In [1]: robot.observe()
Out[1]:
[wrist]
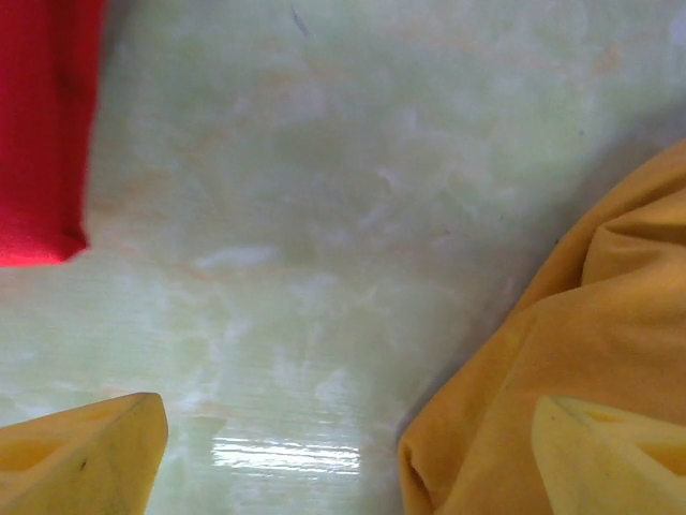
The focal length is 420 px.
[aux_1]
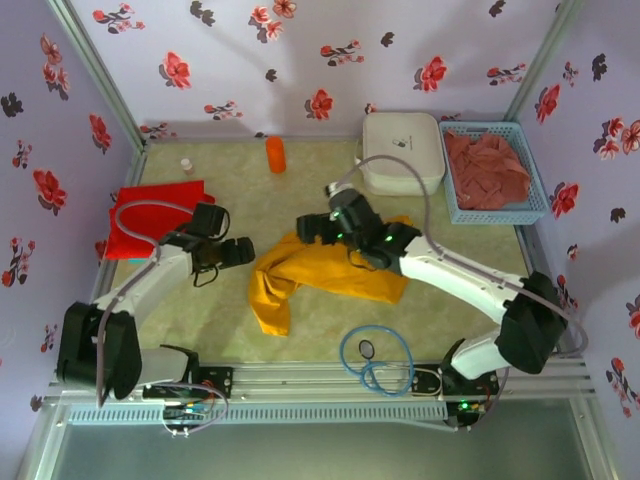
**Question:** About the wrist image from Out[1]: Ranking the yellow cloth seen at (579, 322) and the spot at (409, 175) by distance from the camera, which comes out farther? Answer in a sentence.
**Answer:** Of the yellow cloth seen at (579, 322) and the spot at (409, 175), the more distant from the viewpoint is the spot at (409, 175).

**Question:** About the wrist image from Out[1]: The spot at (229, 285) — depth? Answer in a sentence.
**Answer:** The z-distance from the camera to the spot at (229, 285) is 15.2 centimetres.

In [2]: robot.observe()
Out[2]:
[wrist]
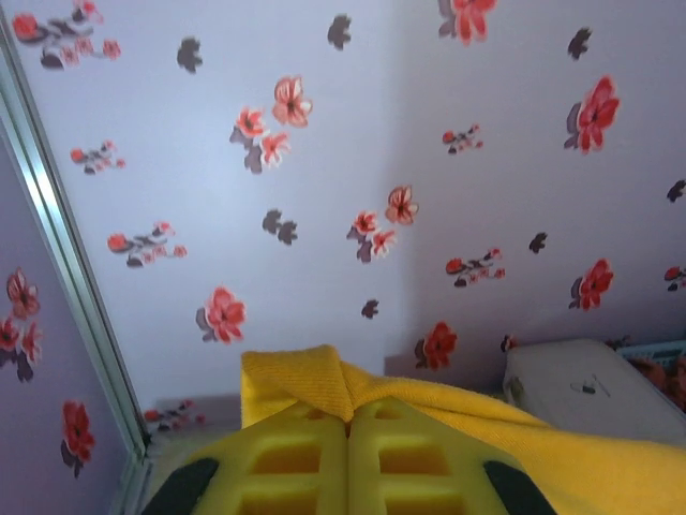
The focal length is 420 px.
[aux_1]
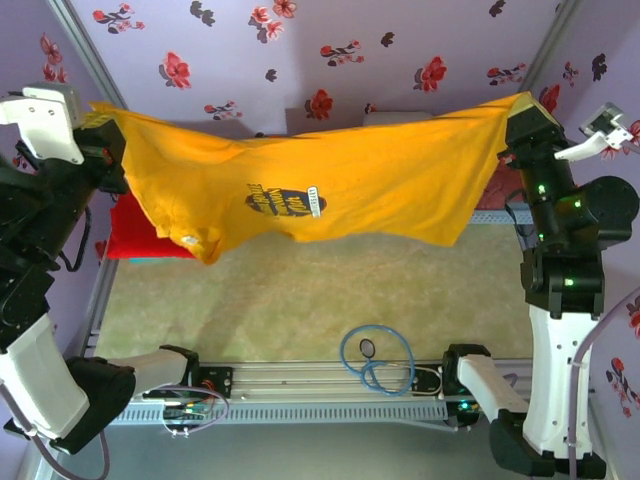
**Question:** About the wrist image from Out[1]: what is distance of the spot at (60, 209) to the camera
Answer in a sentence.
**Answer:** The spot at (60, 209) appears at a camera distance of 11.1 centimetres.

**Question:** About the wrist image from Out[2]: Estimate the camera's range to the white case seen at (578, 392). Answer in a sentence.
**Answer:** The range from the camera to the white case seen at (578, 392) is 75.7 centimetres.

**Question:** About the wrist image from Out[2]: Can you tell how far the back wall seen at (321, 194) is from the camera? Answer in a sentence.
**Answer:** The camera sees the back wall seen at (321, 194) at a depth of 67.1 centimetres.

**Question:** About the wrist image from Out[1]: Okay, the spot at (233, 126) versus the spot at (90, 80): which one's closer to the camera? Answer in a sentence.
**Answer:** Between the spot at (233, 126) and the spot at (90, 80), the one that comes first in depth is the spot at (90, 80).

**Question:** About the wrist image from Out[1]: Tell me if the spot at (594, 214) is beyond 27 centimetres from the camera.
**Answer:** No

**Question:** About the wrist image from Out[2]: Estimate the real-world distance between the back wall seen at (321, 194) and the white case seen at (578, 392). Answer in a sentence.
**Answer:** The real-world distance between the back wall seen at (321, 194) and the white case seen at (578, 392) is approximately 58.0 centimetres.

